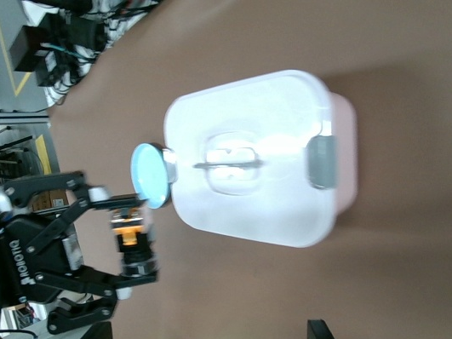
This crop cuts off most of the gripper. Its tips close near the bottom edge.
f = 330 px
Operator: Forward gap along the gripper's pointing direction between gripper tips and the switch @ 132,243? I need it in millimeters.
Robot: about 128 millimeters
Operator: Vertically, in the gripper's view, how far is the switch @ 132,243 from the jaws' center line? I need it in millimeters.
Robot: 12 millimeters up
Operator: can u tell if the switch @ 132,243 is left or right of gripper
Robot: left
